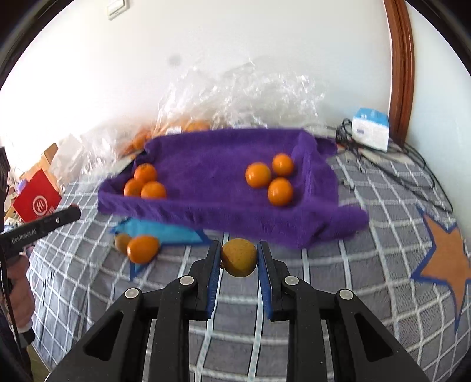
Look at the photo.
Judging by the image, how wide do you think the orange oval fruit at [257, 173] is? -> ~3.5 centimetres
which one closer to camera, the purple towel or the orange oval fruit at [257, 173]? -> The orange oval fruit
